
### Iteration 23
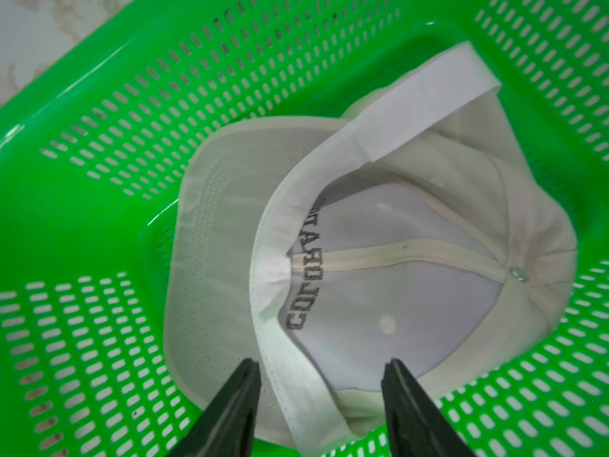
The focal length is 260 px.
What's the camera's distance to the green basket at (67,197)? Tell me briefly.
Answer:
16.5 centimeters from the camera.

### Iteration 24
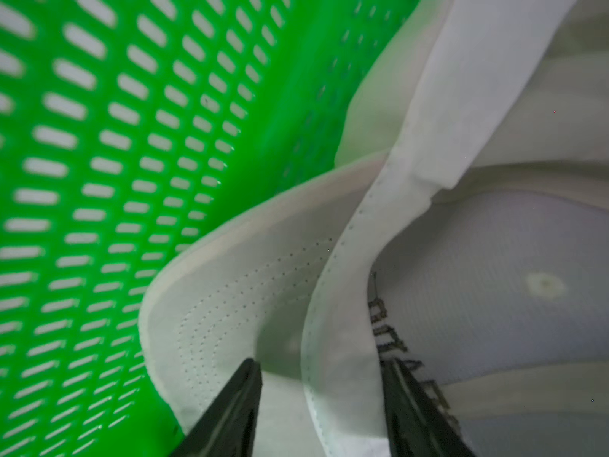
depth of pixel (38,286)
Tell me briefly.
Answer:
About 7.8 centimeters from the camera.
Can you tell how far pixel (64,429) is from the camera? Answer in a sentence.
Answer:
That's 10.7 centimeters.

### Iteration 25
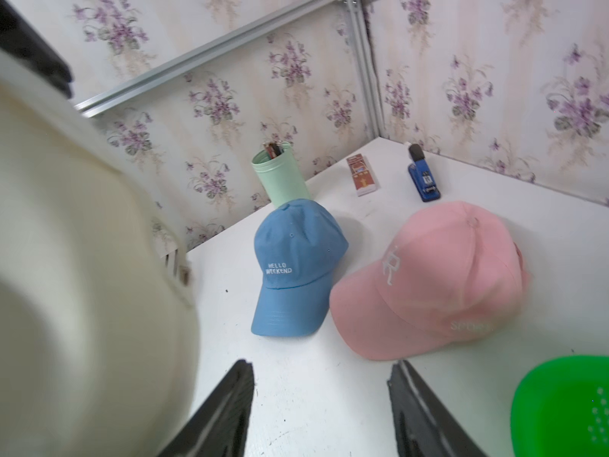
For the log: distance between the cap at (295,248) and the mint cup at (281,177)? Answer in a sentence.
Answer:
I get 24.0 centimeters.

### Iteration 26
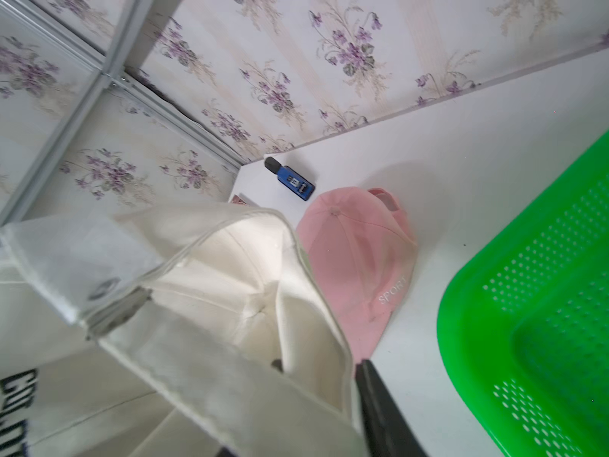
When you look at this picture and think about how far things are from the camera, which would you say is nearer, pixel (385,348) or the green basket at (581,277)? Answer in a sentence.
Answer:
I'd say the green basket at (581,277).
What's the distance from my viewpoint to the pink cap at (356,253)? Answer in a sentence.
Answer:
Its depth is about 31.1 centimeters.
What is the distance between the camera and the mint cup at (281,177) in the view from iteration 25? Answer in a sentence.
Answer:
The camera is 62.5 centimeters from the mint cup at (281,177) in the view from iteration 25.
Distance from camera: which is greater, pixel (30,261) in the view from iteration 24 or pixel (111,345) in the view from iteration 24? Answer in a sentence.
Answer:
Pixel (111,345) in the view from iteration 24 is the farther one.
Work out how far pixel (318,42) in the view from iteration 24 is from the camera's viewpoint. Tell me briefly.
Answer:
Depth: 10.8 centimeters.
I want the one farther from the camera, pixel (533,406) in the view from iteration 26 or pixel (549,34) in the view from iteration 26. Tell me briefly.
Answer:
Pixel (549,34) in the view from iteration 26.
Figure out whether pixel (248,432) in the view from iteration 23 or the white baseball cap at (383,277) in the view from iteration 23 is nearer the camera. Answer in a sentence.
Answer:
The closer one is pixel (248,432) in the view from iteration 23.
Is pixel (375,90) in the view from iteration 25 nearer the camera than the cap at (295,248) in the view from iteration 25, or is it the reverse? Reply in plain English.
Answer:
The cap at (295,248) in the view from iteration 25, by the look of it.
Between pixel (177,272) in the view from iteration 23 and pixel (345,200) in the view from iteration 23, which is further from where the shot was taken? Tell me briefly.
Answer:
Probably pixel (177,272) in the view from iteration 23.
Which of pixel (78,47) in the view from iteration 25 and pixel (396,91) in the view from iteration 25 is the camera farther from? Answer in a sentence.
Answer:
Pixel (396,91) in the view from iteration 25 is the more distant one.
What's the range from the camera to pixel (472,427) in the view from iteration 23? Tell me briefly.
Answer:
Looks like 11.5 centimeters.
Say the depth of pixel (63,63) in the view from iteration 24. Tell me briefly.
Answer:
Somewhere near 6.1 centimeters.
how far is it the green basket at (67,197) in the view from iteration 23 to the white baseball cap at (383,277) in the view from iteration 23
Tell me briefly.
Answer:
19.5 centimeters
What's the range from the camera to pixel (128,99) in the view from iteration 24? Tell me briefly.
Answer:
Approximately 7.4 centimeters.
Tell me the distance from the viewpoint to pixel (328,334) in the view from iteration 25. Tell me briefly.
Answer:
40.4 centimeters.
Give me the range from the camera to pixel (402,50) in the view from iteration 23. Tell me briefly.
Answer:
Somewhere near 19.2 centimeters.
